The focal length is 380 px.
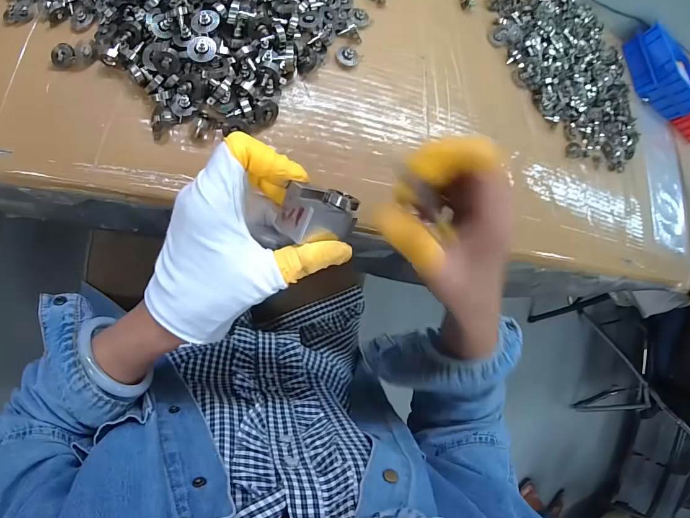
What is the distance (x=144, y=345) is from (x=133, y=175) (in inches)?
4.98

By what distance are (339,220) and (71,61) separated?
0.252 metres

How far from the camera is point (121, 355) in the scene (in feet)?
0.724

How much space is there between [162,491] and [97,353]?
109 mm

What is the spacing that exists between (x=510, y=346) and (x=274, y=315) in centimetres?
30.7

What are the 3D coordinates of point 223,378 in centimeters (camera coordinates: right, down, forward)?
(-11.7, 12.1, 35.4)

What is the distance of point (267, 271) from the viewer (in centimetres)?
20.7

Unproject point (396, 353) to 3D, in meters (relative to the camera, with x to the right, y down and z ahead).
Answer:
(0.054, 0.095, 0.374)

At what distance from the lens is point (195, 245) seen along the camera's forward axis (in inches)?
7.72

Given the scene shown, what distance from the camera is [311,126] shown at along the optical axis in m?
0.299

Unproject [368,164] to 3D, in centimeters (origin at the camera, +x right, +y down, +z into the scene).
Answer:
(2.1, -7.9, 31.7)

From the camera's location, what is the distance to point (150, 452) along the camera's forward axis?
0.732 ft

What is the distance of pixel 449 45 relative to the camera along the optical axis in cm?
35.9

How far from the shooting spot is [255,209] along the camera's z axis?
0.232m

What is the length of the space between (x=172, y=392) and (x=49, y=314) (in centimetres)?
12.6

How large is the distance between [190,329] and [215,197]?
8.0 centimetres

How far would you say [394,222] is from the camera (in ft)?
0.643

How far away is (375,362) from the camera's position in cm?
36.4
